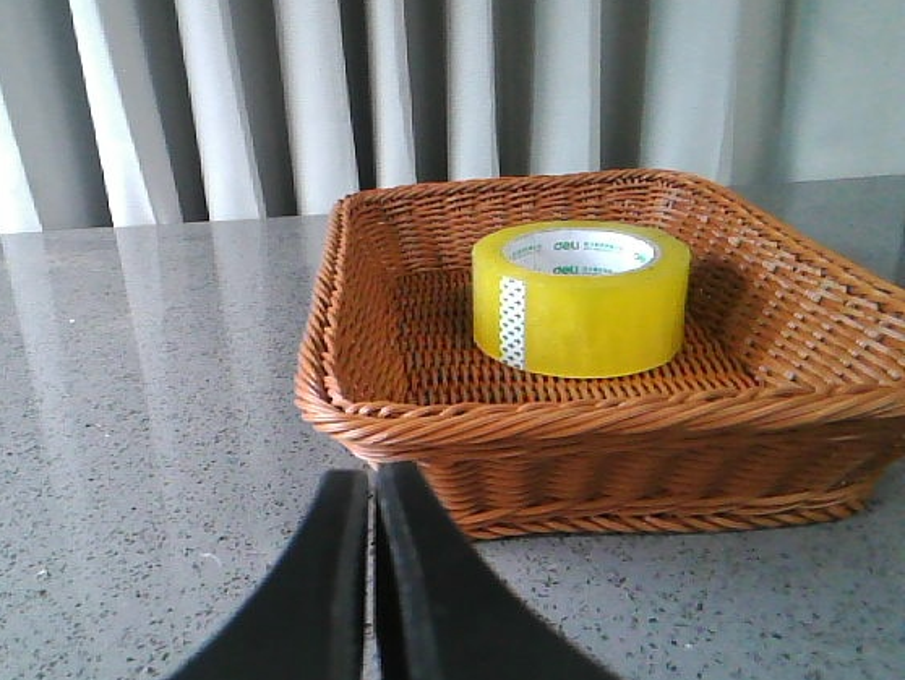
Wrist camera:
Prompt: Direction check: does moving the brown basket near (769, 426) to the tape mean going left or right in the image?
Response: left

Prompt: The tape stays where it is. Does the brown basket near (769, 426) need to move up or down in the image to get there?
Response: up

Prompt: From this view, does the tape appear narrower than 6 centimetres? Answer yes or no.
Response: no

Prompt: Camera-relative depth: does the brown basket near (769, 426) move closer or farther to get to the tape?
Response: farther

